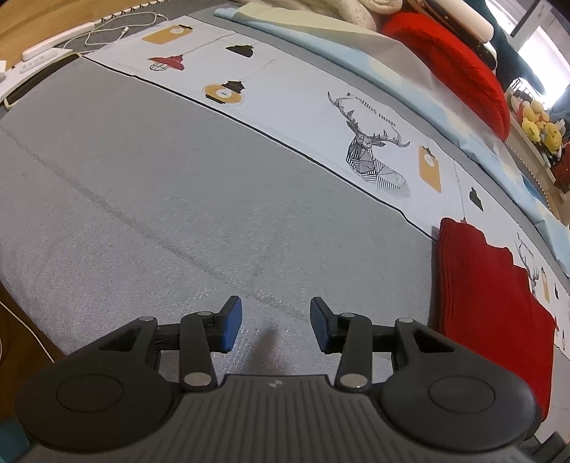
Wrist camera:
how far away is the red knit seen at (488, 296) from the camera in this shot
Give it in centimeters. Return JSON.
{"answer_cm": 29.2}
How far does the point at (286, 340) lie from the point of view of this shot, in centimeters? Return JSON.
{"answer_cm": 22.7}
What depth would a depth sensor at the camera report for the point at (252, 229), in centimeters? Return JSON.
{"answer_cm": 26.7}
